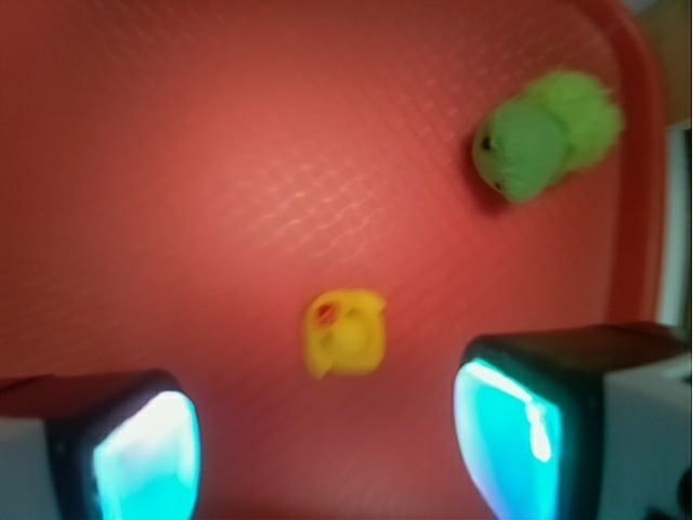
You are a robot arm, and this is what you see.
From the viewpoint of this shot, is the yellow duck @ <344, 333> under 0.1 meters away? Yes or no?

no

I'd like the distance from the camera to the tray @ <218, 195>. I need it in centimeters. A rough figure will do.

About 14 centimeters from the camera.

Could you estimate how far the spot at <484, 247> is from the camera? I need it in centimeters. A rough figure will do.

It's 16 centimeters away.

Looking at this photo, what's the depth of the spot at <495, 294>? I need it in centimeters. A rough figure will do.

Roughly 16 centimeters.

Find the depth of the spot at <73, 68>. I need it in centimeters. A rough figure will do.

Roughly 13 centimeters from the viewpoint.

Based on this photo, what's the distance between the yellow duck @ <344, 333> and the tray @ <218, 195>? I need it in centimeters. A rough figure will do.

About 7 centimeters.

